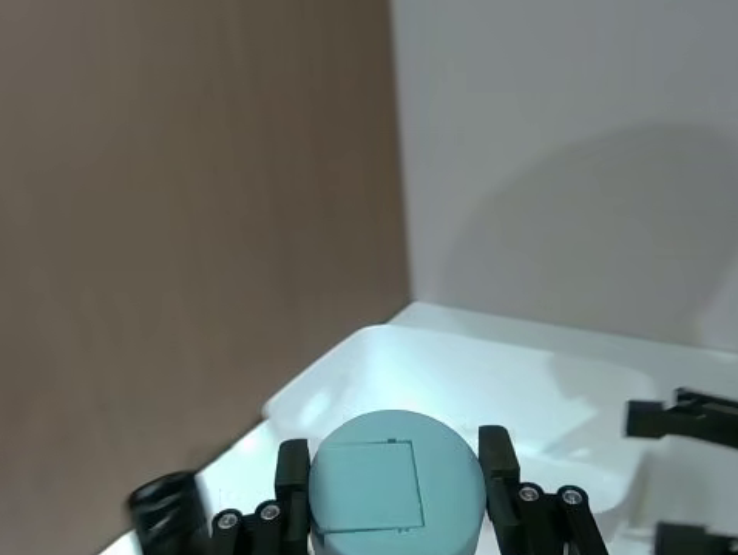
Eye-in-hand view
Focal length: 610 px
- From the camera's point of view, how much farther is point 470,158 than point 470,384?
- 20.9 cm
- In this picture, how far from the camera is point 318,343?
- 78.5 cm
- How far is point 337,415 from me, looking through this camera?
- 61.9 cm
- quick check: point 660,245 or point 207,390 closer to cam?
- point 207,390
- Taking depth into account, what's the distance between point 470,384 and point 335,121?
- 35.5 cm
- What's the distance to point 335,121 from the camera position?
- 74.6 cm
